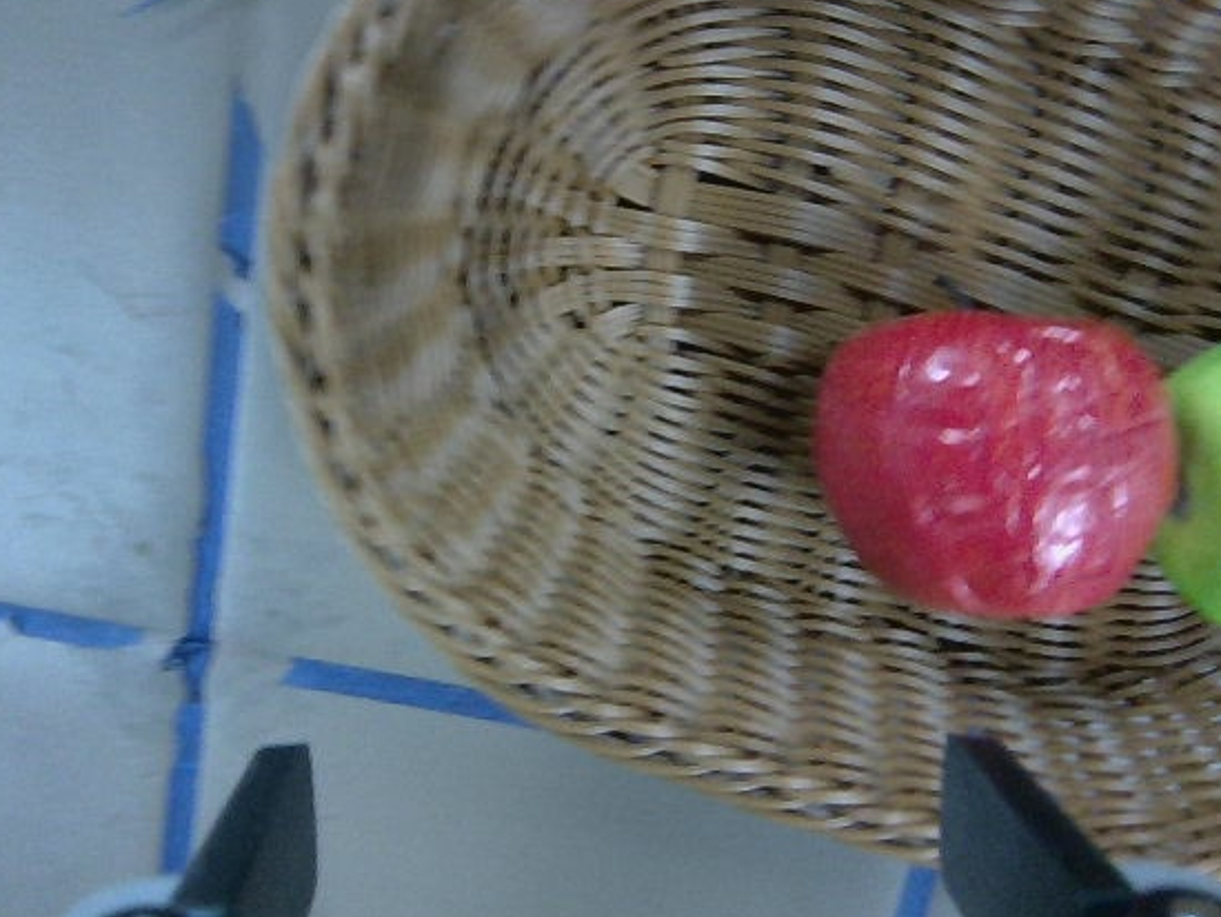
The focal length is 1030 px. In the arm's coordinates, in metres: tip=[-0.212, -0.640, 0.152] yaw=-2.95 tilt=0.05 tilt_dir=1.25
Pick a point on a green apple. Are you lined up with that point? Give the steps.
Green apple: pixel (1204, 538)
Going straight down, the gripper lands at: (603, 529)
Gap right in the picture ≈ 0.147 m
Gap up in the picture ≈ 0.008 m
Picture right, in the arm's axes = (cos(yaw), sin(yaw)) = (cos(-2.95), sin(-2.95)) = (-0.982, -0.190)
Picture up, in the arm's axes = (-sin(yaw), cos(yaw)) = (0.190, -0.982)
Move = gap right × picture right + gap up × picture up = 0.147 × (-0.982, -0.190) + 0.008 × (0.190, -0.982) = (-0.143, -0.036) m
New position = tip + move = (-0.212, -0.640) + (-0.143, -0.036) = (-0.355, -0.676) m
Distance to move = √((-0.143)² + (-0.036)²) = 0.147 m
Lined up (within 0.02 m)? 0.147 ≥ 0.02, so no
